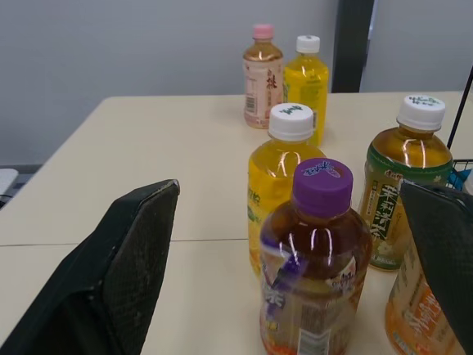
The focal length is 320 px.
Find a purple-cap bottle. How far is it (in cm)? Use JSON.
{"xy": [315, 274], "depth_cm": 15.8}
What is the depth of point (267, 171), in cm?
22.0
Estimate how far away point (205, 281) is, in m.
0.279
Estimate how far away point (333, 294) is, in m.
0.163
